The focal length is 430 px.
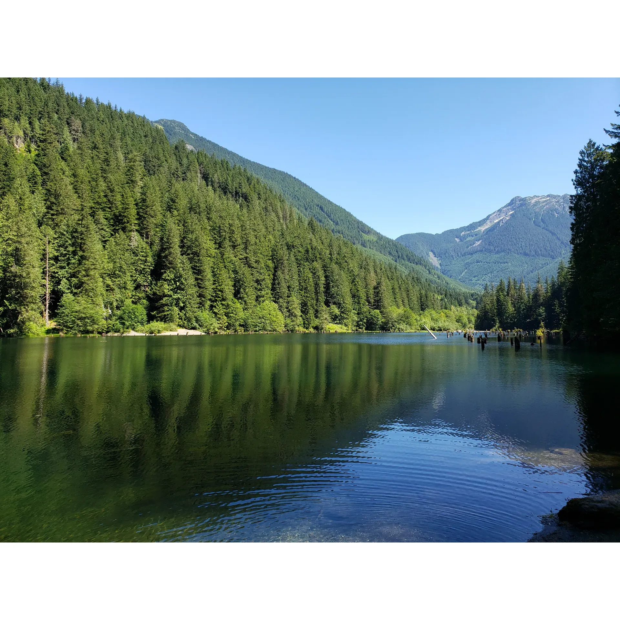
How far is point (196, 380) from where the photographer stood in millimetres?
27875

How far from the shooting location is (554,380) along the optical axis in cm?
3102

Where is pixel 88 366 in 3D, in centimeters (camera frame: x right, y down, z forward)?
(-1667, 423, 3259)

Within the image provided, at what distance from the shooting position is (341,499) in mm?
10672

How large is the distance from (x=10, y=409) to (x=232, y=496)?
13.8m

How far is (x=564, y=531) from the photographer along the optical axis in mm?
8961

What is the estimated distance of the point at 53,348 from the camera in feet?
149

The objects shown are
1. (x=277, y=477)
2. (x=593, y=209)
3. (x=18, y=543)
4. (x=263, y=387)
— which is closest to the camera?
(x=18, y=543)

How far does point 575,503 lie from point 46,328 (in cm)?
7397

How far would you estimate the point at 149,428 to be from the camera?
16.5 m

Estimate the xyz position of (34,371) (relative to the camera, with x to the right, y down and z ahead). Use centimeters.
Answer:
(-1819, 408, 2853)

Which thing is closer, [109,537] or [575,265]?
[109,537]

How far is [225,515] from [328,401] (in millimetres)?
13217

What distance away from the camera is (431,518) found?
9.67 meters

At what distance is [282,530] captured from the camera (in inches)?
359

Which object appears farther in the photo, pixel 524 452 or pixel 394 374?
pixel 394 374

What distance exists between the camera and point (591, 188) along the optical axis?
55.7 meters

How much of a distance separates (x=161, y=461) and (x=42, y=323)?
63.7m

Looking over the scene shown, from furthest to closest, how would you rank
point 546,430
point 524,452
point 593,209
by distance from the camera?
point 593,209 > point 546,430 > point 524,452

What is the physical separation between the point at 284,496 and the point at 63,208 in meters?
82.9

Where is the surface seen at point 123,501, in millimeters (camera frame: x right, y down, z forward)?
(-4473, 4597, 10367)

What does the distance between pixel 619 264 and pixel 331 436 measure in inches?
1251

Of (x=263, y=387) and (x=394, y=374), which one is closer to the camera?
(x=263, y=387)
